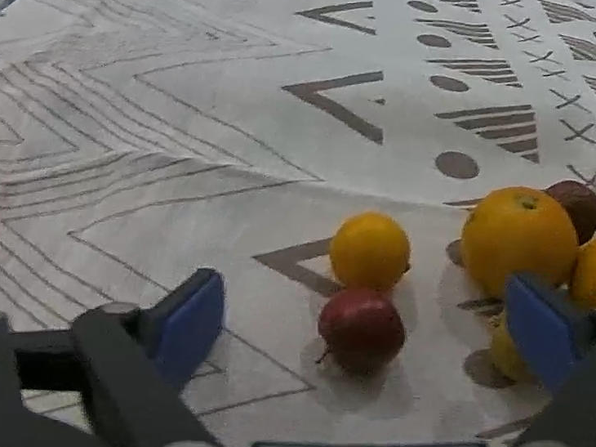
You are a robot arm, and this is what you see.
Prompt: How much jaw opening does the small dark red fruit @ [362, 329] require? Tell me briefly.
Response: Approximately 2.1 centimeters.

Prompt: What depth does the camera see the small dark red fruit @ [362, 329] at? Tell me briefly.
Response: Around 15.6 centimeters.

